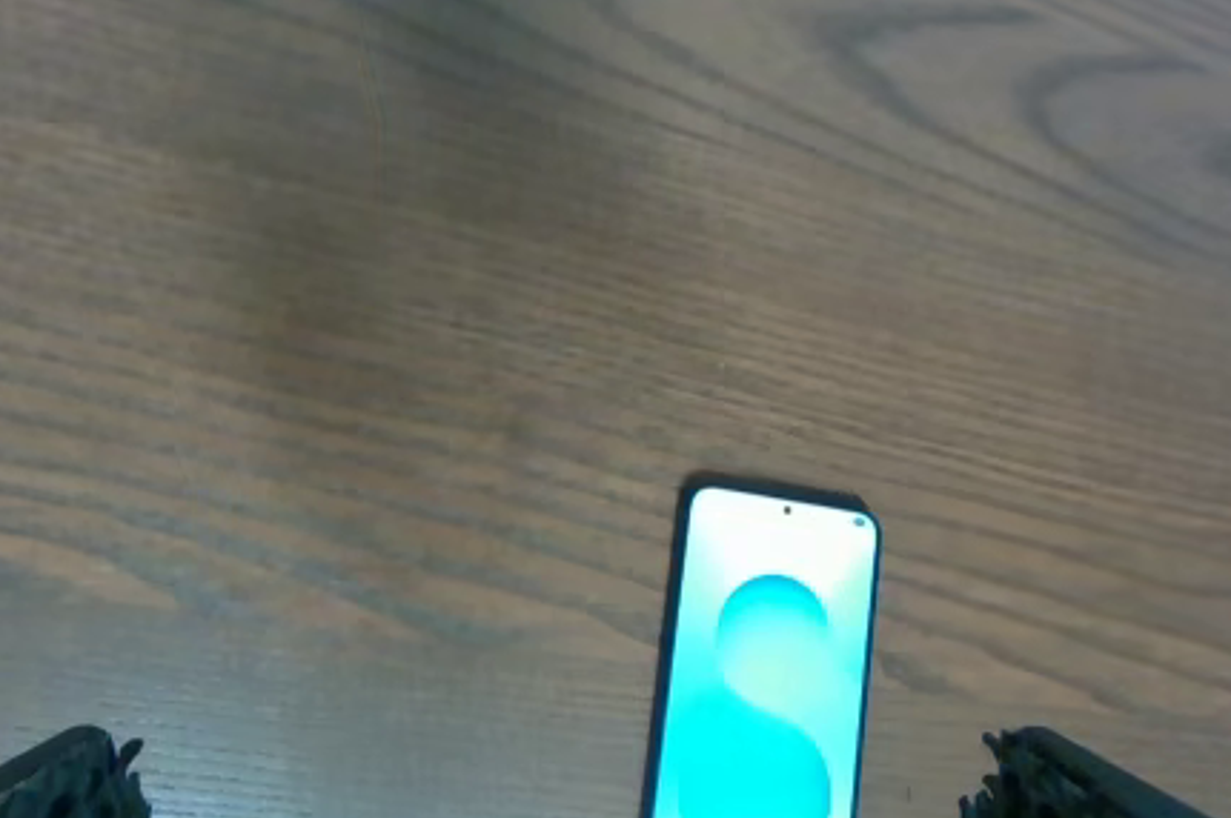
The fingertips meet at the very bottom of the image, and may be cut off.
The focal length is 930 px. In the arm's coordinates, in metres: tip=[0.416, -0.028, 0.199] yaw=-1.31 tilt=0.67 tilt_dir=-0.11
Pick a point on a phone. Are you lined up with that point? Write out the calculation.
Phone: pixel (774, 570)
Spot straight below the gripper: (366, 663)
Gap right in the image: about 0.135 m
Gap up in the image: about 0.030 m
Image right, in the arm's axes = (cos(yaw), sin(yaw)) = (cos(-1.31), sin(-1.31)) = (0.258, -0.966)
Image up, in the arm's axes = (-sin(yaw), cos(yaw)) = (0.966, 0.258)
Move = gap right * image right + gap up * image up = 0.135 * (0.258, -0.966) + 0.030 * (0.966, 0.258) = (0.064, -0.123) m
New position = tip + move = (0.416, -0.028) + (0.064, -0.123) = (0.480, -0.151) m
Length of the move = sqrt(0.064^2 + (-0.123)^2) = 0.139 m
Lined up (within 0.02 m)? 0.139 >= 0.02, so no
